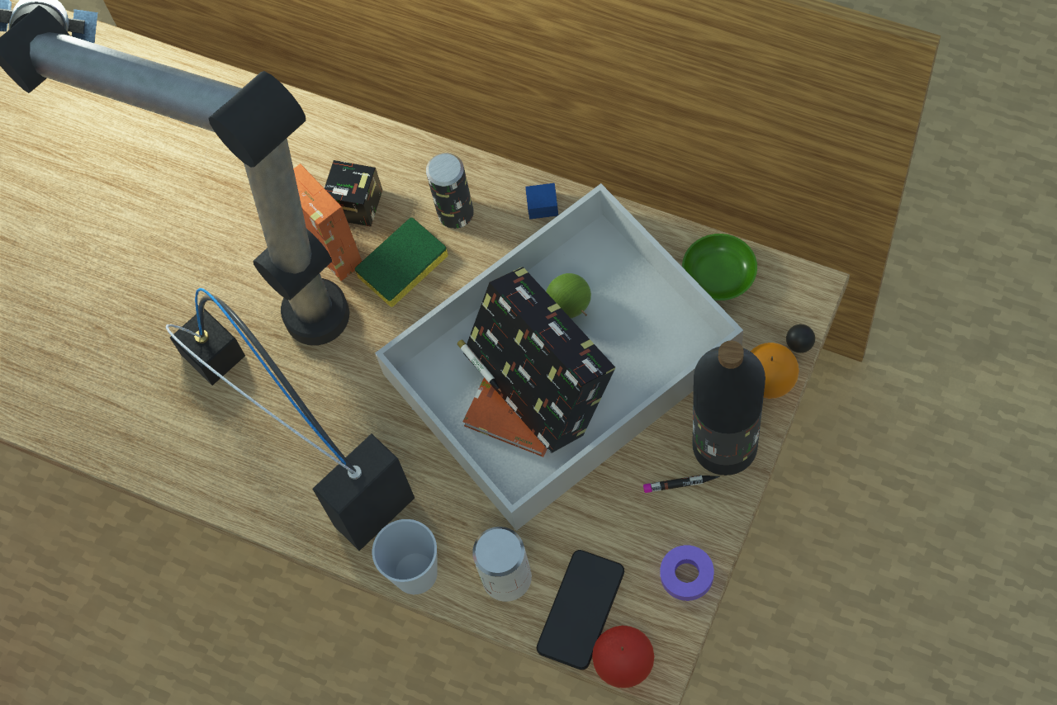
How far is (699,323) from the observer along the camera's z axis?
2423 millimetres

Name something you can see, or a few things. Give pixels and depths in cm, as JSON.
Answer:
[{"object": "can", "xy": [502, 564], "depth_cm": 218.1}]

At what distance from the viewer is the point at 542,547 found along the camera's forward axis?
2.313 meters

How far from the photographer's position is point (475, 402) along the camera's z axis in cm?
238.4

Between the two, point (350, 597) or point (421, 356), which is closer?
point (421, 356)

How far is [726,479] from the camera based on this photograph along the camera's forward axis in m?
2.331

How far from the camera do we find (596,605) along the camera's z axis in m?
2.266

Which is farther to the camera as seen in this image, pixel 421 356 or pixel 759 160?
pixel 759 160

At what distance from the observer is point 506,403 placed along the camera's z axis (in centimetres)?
237.9

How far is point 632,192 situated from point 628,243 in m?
0.647

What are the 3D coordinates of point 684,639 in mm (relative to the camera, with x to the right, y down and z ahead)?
(201, 371, 2247)

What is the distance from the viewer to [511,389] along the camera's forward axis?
92.48 inches

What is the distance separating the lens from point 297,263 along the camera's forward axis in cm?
225.8

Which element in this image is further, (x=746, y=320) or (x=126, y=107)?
(x=126, y=107)

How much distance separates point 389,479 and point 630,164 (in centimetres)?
99.3

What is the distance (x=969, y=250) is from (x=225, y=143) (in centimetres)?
194.0

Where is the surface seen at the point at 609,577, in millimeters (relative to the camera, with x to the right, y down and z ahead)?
(107, 295, 2280)

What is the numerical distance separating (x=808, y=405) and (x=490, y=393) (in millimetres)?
1104
